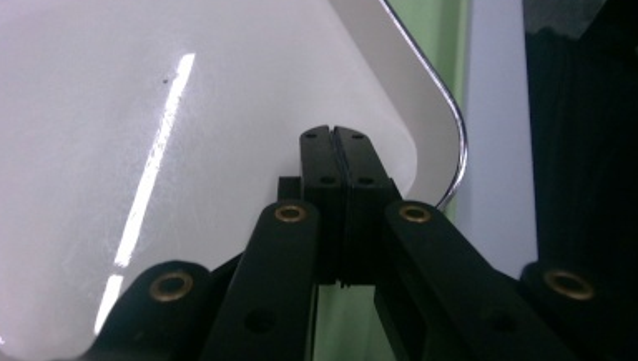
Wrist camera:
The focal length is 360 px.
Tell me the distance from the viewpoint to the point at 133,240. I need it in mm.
107 millimetres.

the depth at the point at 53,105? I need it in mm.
120 millimetres.

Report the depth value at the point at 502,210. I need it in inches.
4.6 inches.

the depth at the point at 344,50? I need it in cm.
13.1 centimetres.

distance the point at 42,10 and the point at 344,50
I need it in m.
0.117 metres.

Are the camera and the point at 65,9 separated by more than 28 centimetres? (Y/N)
N.

